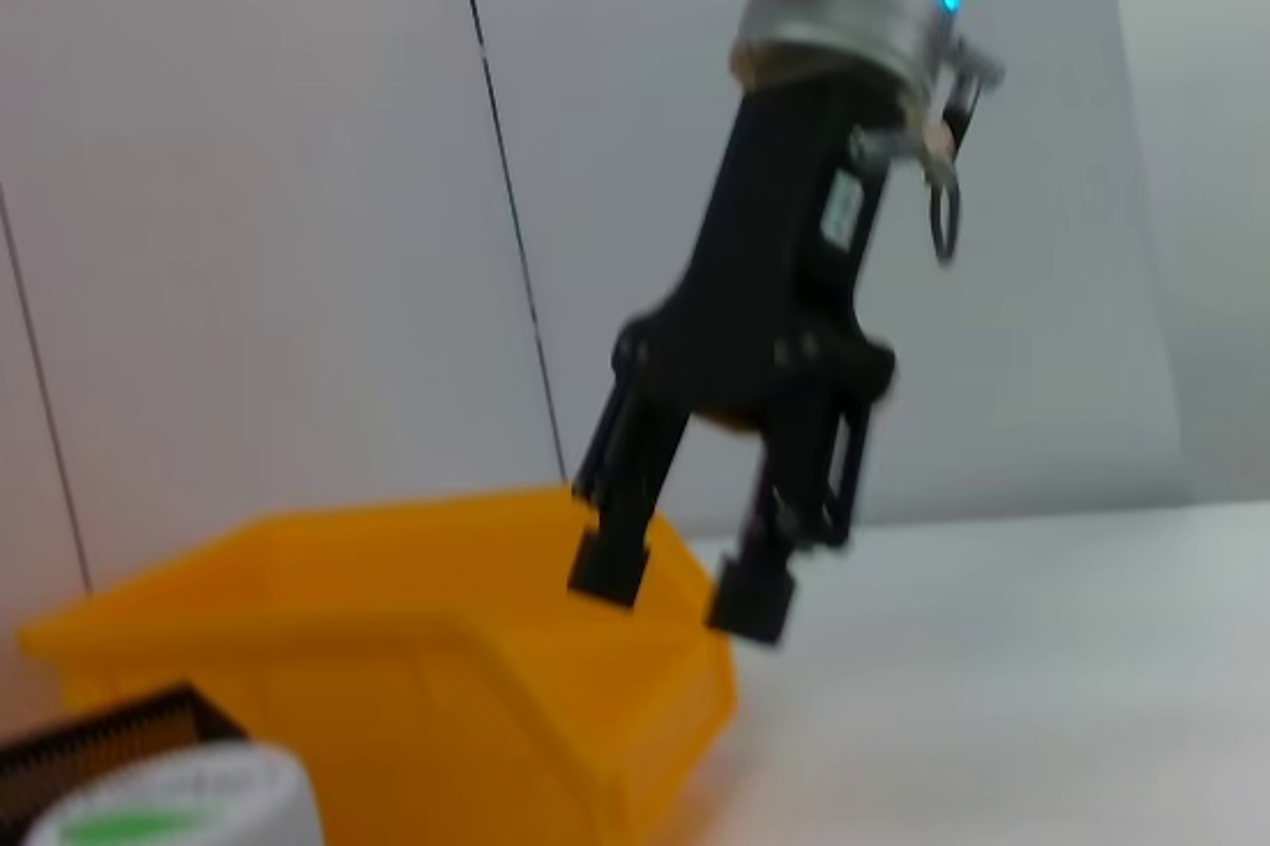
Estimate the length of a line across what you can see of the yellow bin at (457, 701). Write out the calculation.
True span: about 24.1 cm
Edge pixels: (56, 667), (731, 667)
Apparent span = 731 - 56 = 675 px
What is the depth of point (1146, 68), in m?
2.359
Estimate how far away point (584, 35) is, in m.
0.907
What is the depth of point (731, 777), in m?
0.554
